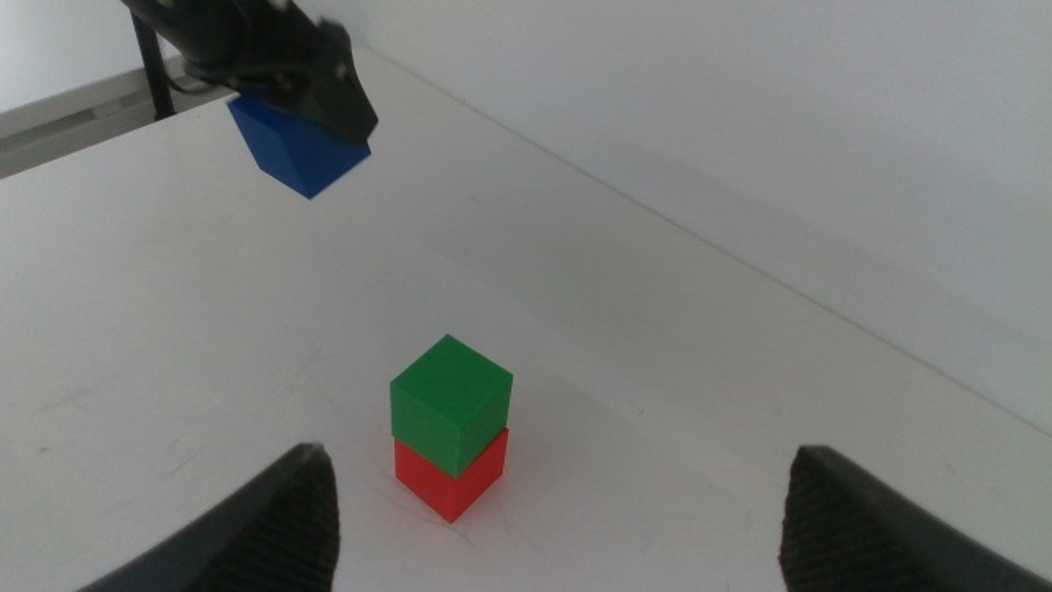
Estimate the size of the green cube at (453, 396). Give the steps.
Physical size ≈ 6.9 cm
Opposite edges: (416, 450), (482, 355)
Size in pixels = √((482 - 416)² + (450 - 355)²) = 116 px
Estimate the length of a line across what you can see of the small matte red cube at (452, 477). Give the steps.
Physical size ≈ 6.5 cm
Opposite edges: (404, 483), (502, 472)
Size in pixels = √((502 - 404)² + (483 - 472)²) = 99 px
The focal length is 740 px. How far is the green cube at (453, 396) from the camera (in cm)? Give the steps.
Distance = focal length · physical size / size in pixels = 740 · 6.9 / 116 = 44.0 cm
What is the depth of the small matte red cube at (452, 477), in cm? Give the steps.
Distance = focal length · physical size / size in pixels = 740 · 6.5 / 99 = 48.6 cm
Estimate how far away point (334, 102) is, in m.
0.40
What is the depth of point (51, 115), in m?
0.76
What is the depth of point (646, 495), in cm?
50.7
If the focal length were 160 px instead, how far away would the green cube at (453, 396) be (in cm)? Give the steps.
Distance = focal length · physical size / size in pixels = 160 · 6.9 / 116 = 9.5 cm
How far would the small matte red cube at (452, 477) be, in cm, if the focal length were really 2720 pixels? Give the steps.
Distance = focal length · physical size / size in pixels = 2720 · 6.5 / 99 = 178.6 cm
